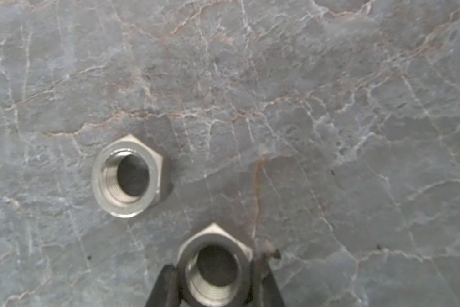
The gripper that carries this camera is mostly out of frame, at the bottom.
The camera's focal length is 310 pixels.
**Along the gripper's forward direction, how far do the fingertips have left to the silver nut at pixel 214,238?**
10 millimeters ahead.

